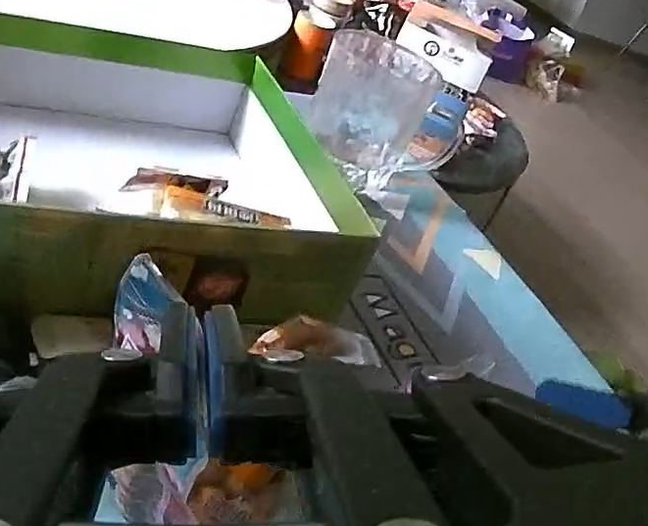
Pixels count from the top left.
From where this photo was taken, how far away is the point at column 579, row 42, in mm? approximately 4225 millimeters
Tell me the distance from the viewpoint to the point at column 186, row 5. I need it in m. approximately 1.040 meters
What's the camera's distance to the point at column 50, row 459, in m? approximately 0.074 meters
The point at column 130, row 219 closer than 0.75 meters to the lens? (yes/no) yes
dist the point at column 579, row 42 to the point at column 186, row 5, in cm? approximately 378.1 centimeters
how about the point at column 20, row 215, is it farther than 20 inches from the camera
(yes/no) no
